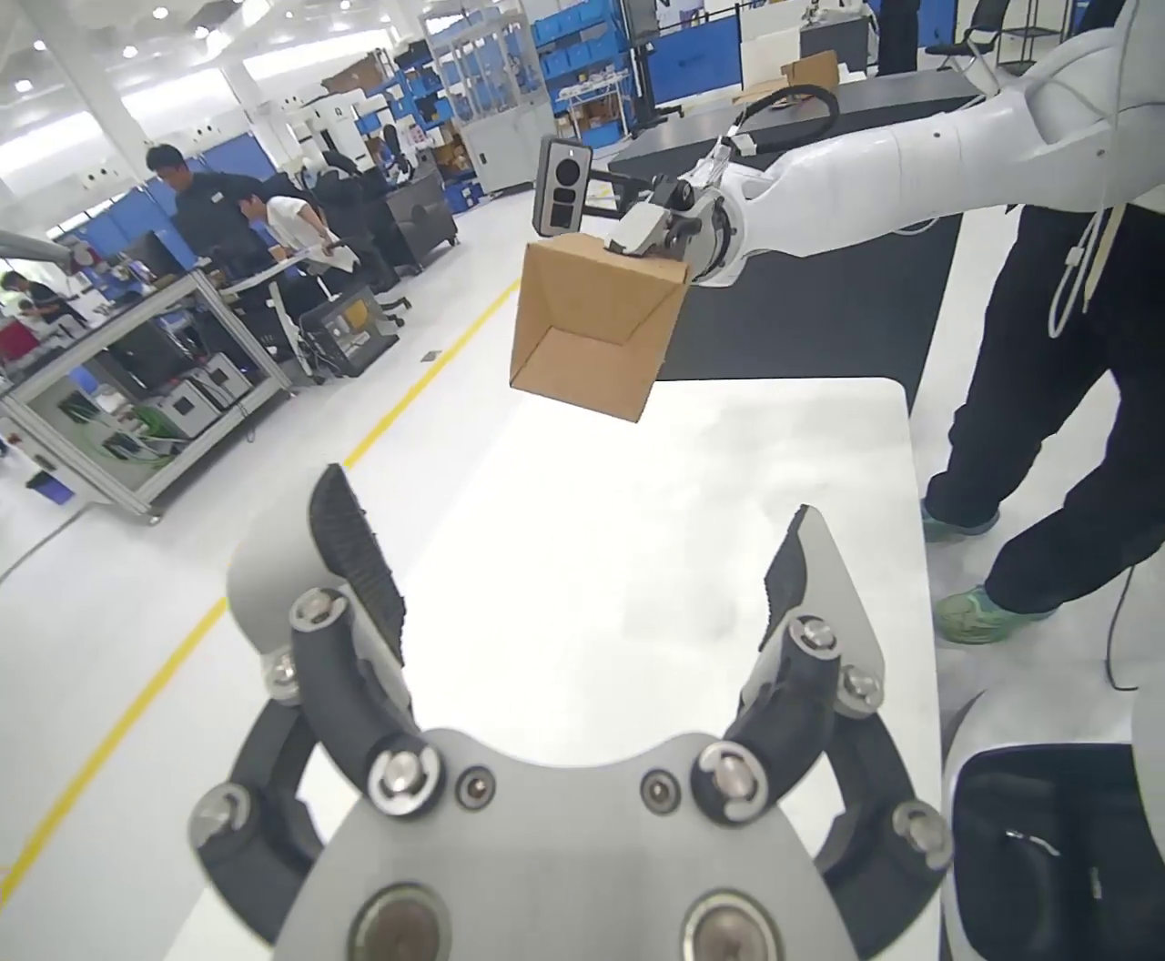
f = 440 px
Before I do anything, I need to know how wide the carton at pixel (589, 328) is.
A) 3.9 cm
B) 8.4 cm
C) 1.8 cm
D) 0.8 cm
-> B
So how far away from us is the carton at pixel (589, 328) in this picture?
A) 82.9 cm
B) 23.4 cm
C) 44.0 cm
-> B
